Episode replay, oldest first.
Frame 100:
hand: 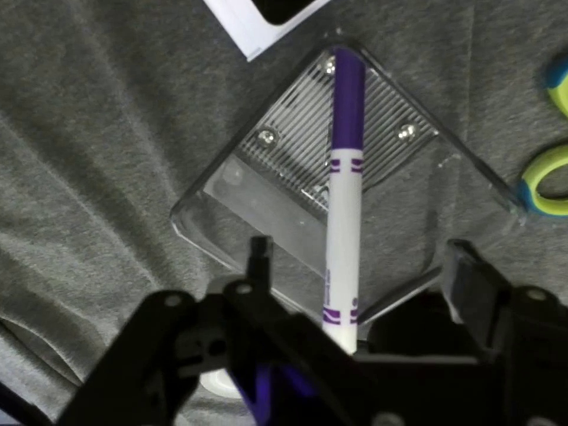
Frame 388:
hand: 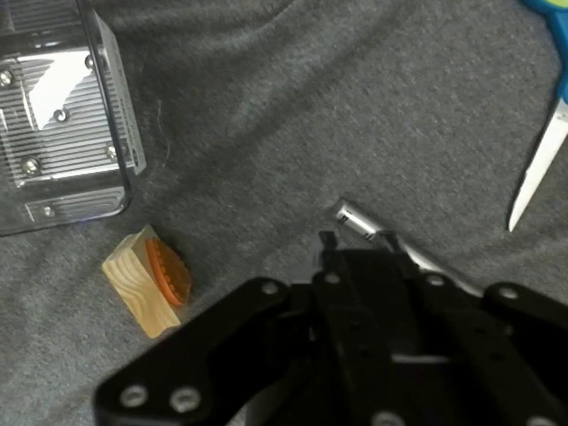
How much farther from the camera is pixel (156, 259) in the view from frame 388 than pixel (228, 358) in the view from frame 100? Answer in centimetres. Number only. 12.8
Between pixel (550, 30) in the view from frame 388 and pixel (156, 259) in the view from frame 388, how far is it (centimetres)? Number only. 27.4
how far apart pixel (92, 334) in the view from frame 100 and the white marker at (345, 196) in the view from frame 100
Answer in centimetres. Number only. 24.6
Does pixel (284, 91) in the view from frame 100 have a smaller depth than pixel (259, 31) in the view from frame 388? Yes.
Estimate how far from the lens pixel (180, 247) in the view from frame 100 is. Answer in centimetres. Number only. 28.8
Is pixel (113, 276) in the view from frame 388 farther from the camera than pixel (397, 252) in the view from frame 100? No.
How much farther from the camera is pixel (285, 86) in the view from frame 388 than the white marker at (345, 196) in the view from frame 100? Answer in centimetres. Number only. 7.3
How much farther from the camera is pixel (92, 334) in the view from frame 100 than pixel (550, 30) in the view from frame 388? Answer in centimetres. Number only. 6.7
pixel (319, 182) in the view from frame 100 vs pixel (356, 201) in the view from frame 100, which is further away pixel (319, 182) in the view from frame 100
